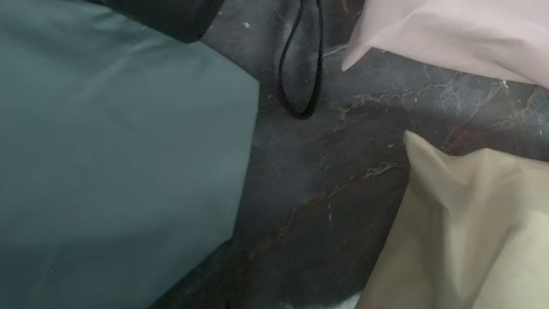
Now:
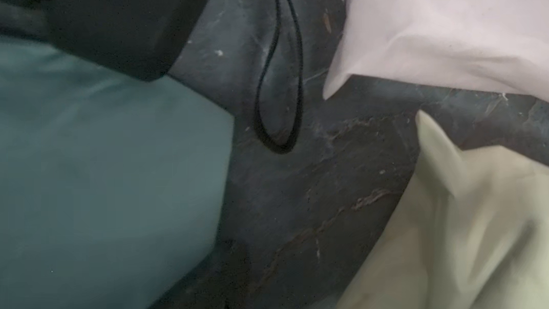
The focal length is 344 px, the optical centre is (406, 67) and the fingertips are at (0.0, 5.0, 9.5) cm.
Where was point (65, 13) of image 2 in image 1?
out of view
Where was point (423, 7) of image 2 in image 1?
out of view
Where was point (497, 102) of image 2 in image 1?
[498, 89]
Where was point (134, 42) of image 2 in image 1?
[180, 3]
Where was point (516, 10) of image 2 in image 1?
out of view
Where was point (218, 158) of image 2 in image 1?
[244, 123]
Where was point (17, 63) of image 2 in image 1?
[71, 19]
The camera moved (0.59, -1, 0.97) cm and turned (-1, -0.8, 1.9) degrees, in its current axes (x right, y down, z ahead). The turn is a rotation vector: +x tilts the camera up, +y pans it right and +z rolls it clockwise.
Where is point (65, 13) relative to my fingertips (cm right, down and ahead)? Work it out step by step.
Match in image 1: out of view, so can't triangulate
Depth ≈ 7.7 cm
Right of the camera = (x − centre x) × depth ÷ focal length = (65 − 406) × 7.7 ÷ 344 = -7.6 cm
Down from the camera = (y − centre y) × depth ÷ focal length = (13 − 67) × 7.7 ÷ 344 = -1.2 cm
Offset = (right, down, depth) − fingertips = (-7.6, -1.2, 7.7) − (0.0, 5.0, 9.5) = (-7.6, -6.2, -1.8) cm
Between the fingers? no
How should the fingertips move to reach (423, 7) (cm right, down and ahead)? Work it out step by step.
Match in image 1: out of view, so can't triangulate
Depth ≈ 10.2 cm
Right of the camera = (x − centre x) × depth ÷ focal length = (423 − 406) × 10.2 ÷ 344 = 0.5 cm
Down from the camera = (y − centre y) × depth ÷ focal length = (7 − 67) × 10.2 ÷ 344 = -1.8 cm
Offset = (right, down, depth) − fingertips = (0.5, -1.8, 10.2) − (0.0, 5.0, 9.5) = (0.5, -6.8, 0.7) cm
Between the fingers? no
